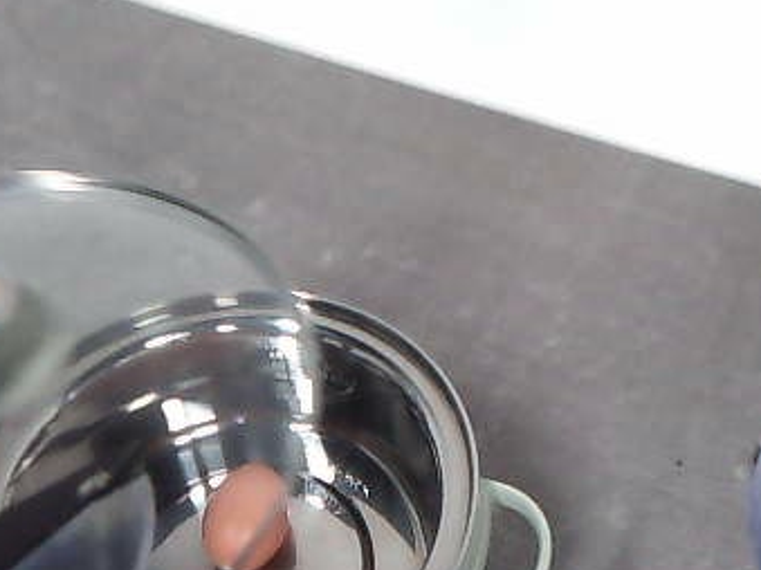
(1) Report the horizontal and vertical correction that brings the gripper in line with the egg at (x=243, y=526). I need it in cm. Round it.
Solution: 10 left; 22 down
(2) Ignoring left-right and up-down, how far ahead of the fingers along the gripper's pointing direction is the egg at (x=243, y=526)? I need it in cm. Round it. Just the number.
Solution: 31
